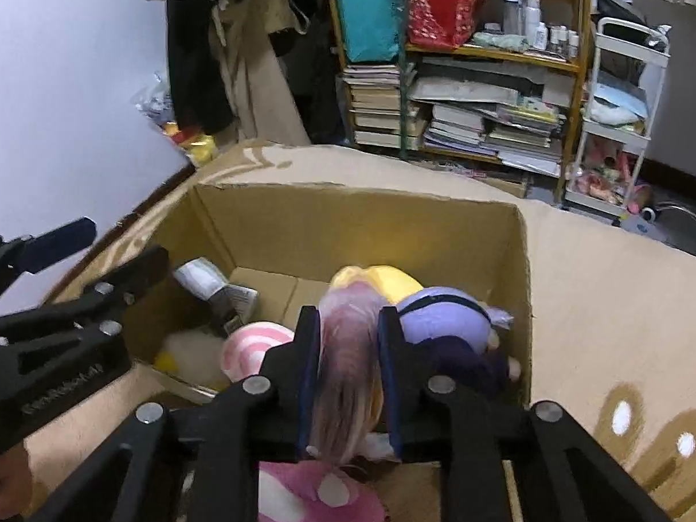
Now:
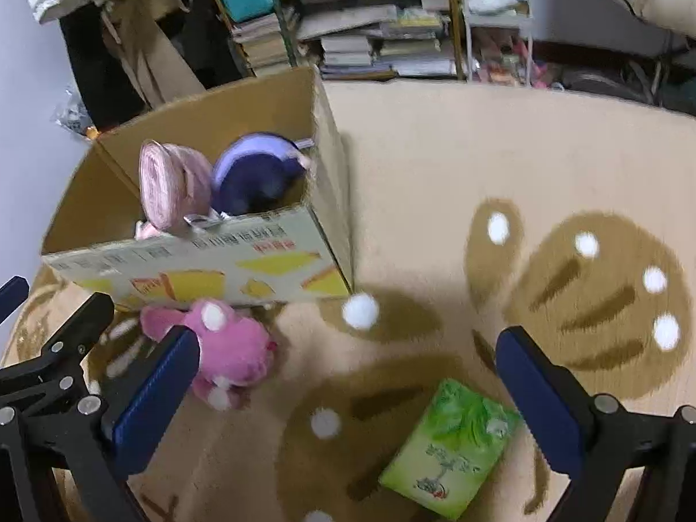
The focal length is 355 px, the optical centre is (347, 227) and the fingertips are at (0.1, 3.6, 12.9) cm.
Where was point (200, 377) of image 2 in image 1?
out of view
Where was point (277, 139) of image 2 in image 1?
[477, 314]
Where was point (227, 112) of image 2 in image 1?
[388, 220]
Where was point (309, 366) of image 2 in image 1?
out of view
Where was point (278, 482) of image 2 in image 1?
out of view
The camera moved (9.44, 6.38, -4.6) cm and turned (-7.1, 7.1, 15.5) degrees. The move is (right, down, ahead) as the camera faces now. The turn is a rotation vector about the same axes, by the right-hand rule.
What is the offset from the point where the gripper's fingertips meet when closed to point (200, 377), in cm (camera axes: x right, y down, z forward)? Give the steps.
Match in image 1: out of view, so can't triangulate
Depth ≈ 21.6 cm
Right of the camera ≈ -10.3 cm
Down from the camera ≈ 10.4 cm
From the fingertips = (right, down, depth) - fingertips = (-10.3, 10.4, 21.6) - (0.1, 3.6, 12.9) = (-10.4, 6.8, 8.7) cm
If I closed now, would that point be between the fingertips? no
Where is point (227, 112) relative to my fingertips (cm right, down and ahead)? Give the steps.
Match in image 1: (388, 220)
Lens distortion: too large to triangulate
Depth ≈ 28.5 cm
Right of the camera ≈ -10.4 cm
Down from the camera ≈ -10.0 cm
From the fingertips = (right, down, depth) - fingertips = (-10.4, -10.0, 28.5) - (0.1, 3.6, 12.9) = (-10.5, -13.6, 15.6) cm
If I closed now, would that point be between the fingertips? no
